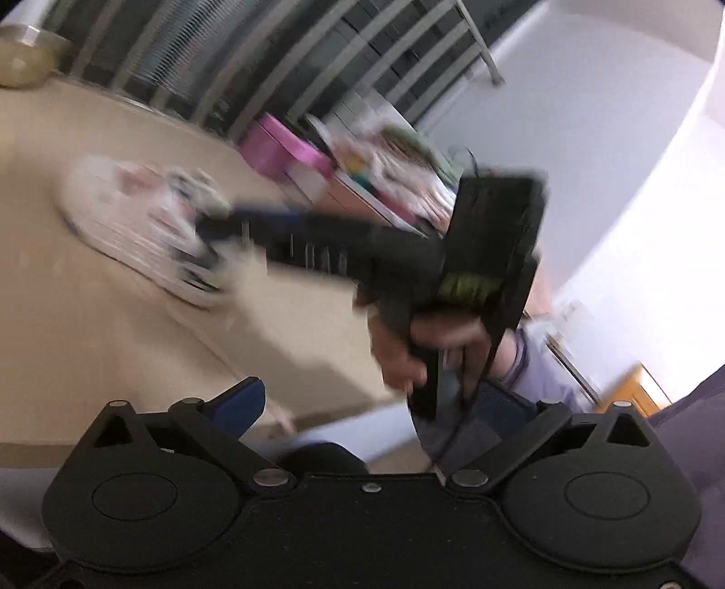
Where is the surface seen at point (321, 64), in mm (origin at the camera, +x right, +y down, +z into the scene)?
(-149, -689, 814)

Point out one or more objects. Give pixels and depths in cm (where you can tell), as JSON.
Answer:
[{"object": "pink box", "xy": [280, 150], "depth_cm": 78.2}, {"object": "white shoe", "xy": [140, 227]}]

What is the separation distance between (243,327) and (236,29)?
81.2cm

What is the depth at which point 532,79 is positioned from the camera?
1.067m

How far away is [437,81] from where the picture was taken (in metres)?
1.075

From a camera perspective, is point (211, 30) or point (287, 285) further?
point (211, 30)

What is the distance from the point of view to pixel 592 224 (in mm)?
941

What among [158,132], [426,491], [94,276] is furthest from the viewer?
[158,132]

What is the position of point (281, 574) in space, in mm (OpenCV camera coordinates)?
(-13, 41, 35)

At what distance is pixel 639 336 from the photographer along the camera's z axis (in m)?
0.884

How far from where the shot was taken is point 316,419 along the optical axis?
10.97 inches

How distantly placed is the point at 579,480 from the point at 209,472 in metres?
0.075

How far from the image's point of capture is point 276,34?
697mm

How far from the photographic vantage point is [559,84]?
1.002m

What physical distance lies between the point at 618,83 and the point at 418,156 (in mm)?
1061

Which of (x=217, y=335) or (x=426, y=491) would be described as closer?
(x=426, y=491)

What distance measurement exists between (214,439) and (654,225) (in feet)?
4.283

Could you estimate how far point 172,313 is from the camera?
0.253m
